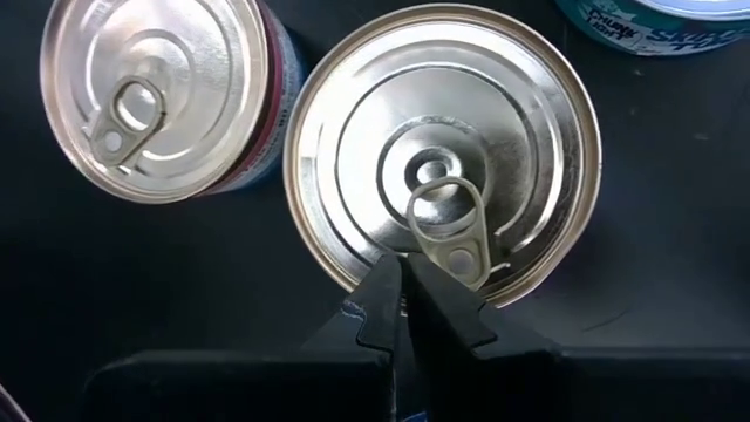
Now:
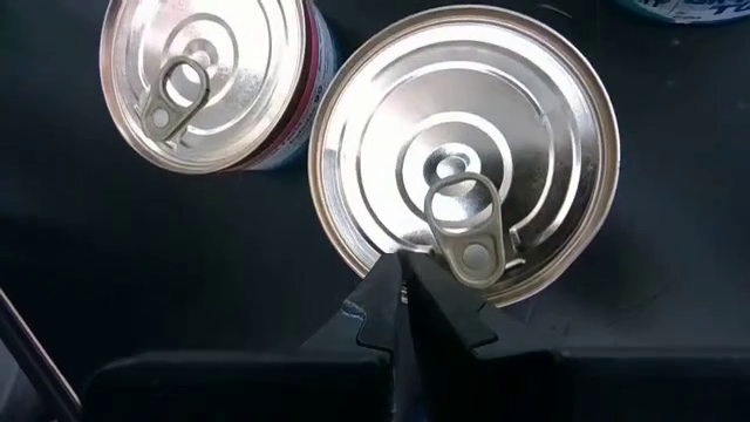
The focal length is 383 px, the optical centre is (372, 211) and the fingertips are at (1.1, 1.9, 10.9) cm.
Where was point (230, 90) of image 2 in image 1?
[189, 113]
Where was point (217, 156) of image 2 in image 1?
[178, 184]
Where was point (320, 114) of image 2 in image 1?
[293, 121]
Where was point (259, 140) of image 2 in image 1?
[224, 166]
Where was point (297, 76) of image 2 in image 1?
[260, 97]
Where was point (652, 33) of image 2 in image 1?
[617, 63]
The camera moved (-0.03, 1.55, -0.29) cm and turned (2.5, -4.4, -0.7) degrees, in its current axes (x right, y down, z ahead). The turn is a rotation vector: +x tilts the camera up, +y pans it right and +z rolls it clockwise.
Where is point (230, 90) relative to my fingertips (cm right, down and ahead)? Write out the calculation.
Match in image 1: (189, 113)
Lens distortion: small
Without the rotation = (189, 113) rotated by (-2.5, 4.4, 0.7) degrees = (227, 132)
Shift in y = 132 - 90 = 42 px
Pixels from centre = 132 - 211 = -79 px
Depth = (focal length × move down - pixels from centre × move ahead) / shift = (383 × 1.55 - (-79) × (-0.29)) / 42 = (593.65 - 22.91) / 42 = 570.74 / 42 = 13.6 cm
Right of the camera = (x - centre x) × depth / focal length = (230 - 372) × 13.6 / 383 = -5.0 cm
Down from the camera = (y - centre y) × depth / focal length = (90 - 211) × 13.6 / 383 = -4.3 cm
Offset = (right, down, depth) - fingertips = (-5.0, -4.3, 13.6) - (1.1, 1.9, 10.9) = (-6.1, -6.2, 2.7) cm
Is that point where the fingertips would close? no
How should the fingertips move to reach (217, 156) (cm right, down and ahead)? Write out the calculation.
Match in image 1: (178, 184)
Lens distortion: small
Without the rotation = (178, 184) rotated by (-2.5, 4.4, 0.7) degrees = (214, 199)
Shift in y = 199 - 156 = 43 px
Pixels from centre = 199 - 211 = -12 px
Depth = (focal length × move down - pixels from centre × move ahead) / shift = (383 × 1.55 - (-12) × (-0.29)) / 43 = (593.65 - 3.48) / 43 = 590.17 / 43 = 13.7 cm
Right of the camera = (x - centre x) × depth / focal length = (217 - 372) × 13.7 / 383 = -5.5 cm
Down from the camera = (y - centre y) × depth / focal length = (156 - 211) × 13.7 / 383 = -2.0 cm
Offset = (right, down, depth) - fingertips = (-5.5, -2.0, 13.7) - (1.1, 1.9, 10.9) = (-6.6, -3.9, 2.8) cm
Is that point where the fingertips would close? no
